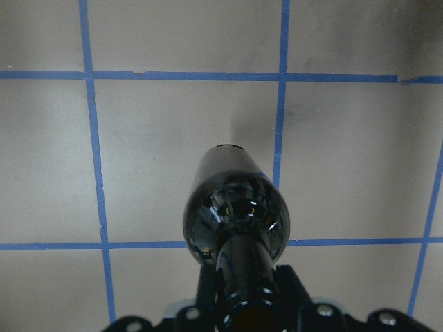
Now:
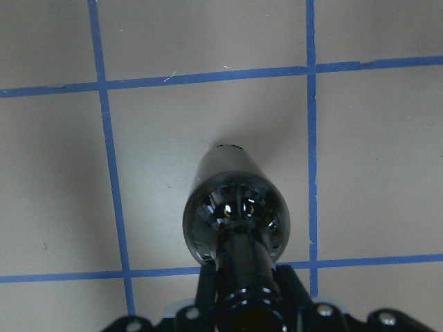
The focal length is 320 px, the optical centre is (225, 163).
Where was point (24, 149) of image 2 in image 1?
out of view
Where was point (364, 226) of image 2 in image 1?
[147, 215]
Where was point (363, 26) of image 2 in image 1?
[134, 40]
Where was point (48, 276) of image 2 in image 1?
out of view
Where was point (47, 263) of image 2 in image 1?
out of view
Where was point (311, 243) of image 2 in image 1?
[102, 227]
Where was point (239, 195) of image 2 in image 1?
moved
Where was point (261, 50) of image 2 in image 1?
[41, 53]
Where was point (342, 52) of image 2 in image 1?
[116, 62]
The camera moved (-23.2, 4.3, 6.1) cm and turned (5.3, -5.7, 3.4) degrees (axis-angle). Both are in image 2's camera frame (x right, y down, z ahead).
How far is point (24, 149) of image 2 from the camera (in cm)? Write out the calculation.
Match in image 1: out of view, so can't triangulate
Depth by eye: about 39.0 cm
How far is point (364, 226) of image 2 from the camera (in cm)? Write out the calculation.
Match in image 1: (147, 215)
Lens distortion: small
With the camera's turn undone = (147, 215) rotated by (-5.3, 5.7, -3.4) degrees = (183, 248)
Shift in x = 183 - 364 = -181 px
Pixels from centre = 183 - 225 = -42 px
Depth = (focal length * move right - pixels from centre * move ahead) / shift = (320 * (-23.2) - (-42) * 6.1) / (-181) = (-7424 - (-256.2)) / (-181) = -7167.8 / (-181) = 39.6 cm
